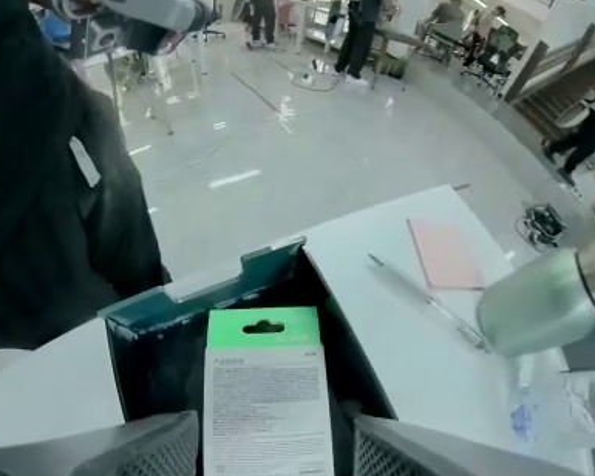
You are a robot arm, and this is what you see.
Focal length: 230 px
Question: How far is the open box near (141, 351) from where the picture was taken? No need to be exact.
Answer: approx. 12 cm

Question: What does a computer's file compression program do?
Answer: It encodes files so that they take up less storage space.

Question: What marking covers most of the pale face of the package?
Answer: Lines of small printed text.

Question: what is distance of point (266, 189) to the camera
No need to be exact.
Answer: approx. 131 cm

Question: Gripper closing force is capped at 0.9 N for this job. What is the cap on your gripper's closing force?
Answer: The closing force is capped at 0.9 N.

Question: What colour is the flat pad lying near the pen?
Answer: The pad is pink.

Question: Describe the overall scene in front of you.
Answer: An open dark box sits on a white surface with a smaller package inside it, between two gripper fingers. A pen, a pink pad and a green cylindrical container are to the right. Behind them is a shiny pale floor in a large room with several people and chairs.

